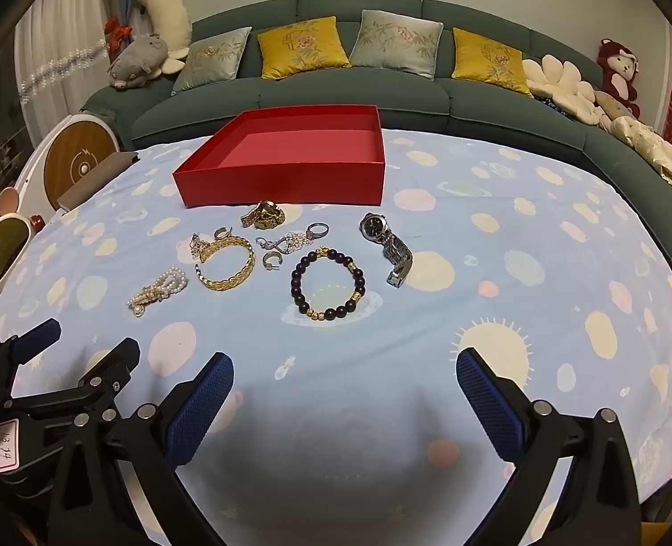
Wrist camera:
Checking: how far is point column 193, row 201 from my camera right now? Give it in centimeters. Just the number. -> 29.2
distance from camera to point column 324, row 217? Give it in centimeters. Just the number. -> 27.2
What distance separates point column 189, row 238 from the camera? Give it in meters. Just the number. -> 0.261
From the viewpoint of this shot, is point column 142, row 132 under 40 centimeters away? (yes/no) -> no
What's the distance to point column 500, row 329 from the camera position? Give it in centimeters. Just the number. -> 17.8
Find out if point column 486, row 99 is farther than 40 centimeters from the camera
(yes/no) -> yes
